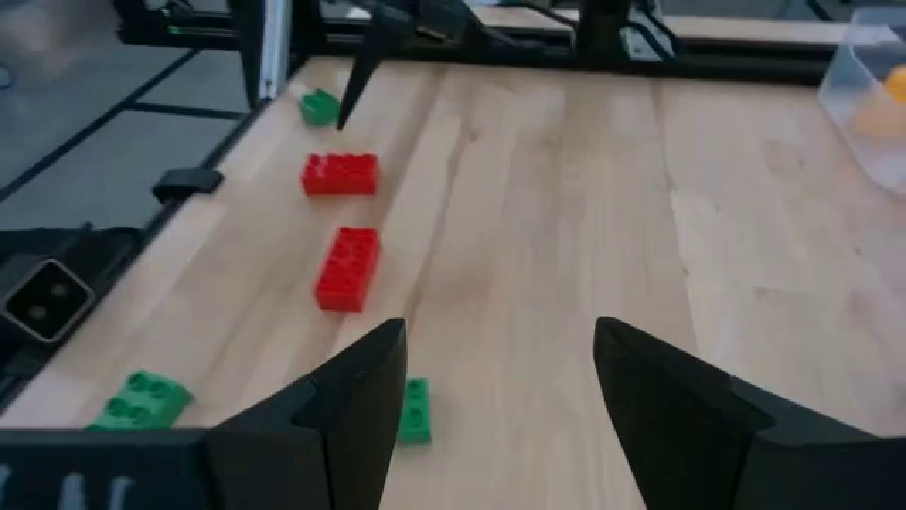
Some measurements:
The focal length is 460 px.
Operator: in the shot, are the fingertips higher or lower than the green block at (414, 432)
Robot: higher
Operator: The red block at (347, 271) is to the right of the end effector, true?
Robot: no
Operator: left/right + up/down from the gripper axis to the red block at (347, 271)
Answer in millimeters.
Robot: left: 85 mm; down: 65 mm
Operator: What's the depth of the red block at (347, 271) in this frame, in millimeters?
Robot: 320 mm
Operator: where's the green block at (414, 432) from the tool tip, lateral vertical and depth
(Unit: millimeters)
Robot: left: 32 mm; down: 118 mm; forward: 101 mm
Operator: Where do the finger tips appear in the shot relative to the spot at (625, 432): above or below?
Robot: above
